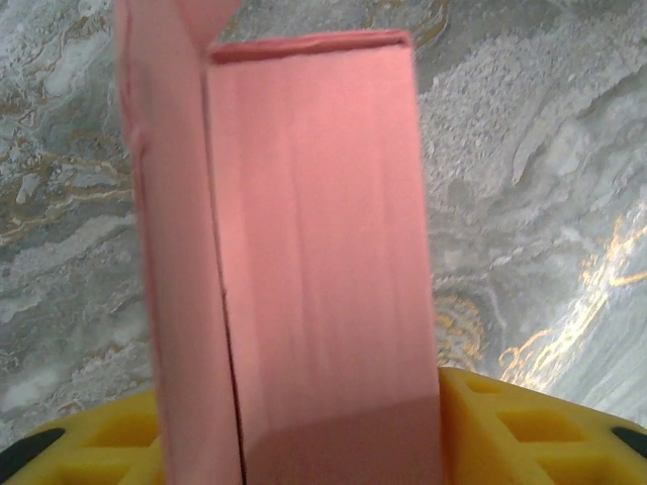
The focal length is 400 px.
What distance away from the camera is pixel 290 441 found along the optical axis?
0.234 ft

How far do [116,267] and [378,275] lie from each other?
0.16 meters

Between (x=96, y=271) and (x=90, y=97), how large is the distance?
0.08 metres

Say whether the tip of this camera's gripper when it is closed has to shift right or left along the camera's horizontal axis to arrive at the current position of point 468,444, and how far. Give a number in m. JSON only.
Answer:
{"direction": "right", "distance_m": 0.024}

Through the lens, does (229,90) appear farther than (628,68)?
No

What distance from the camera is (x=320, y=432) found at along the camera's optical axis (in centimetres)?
7.2

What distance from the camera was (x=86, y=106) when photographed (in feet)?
0.61

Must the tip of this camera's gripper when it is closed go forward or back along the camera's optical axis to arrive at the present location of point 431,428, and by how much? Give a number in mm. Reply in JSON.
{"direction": "back", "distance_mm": 18}

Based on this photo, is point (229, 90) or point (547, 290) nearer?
point (229, 90)

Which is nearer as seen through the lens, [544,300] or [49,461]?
[49,461]

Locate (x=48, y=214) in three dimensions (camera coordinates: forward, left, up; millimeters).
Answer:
(188, 134, 14)

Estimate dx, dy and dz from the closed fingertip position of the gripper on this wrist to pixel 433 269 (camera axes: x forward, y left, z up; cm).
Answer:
(8.4, -4.5, 2.3)

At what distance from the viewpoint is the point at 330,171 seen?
70mm

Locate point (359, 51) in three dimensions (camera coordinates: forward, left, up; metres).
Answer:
(0.069, -0.005, 0.033)

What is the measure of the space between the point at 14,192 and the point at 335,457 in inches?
7.92

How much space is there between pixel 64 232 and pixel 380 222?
0.585 feet

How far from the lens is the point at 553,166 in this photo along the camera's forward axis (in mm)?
173

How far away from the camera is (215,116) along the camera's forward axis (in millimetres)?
67

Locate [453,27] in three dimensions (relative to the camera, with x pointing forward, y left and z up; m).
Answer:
(0.174, -0.055, 0.095)

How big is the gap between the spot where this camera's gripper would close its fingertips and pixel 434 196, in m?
0.11

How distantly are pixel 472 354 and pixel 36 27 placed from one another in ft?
0.83

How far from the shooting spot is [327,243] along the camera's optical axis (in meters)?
0.07

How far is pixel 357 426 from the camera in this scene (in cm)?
7.3

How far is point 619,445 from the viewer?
0.190ft

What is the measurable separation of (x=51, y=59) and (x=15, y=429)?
17.9 cm
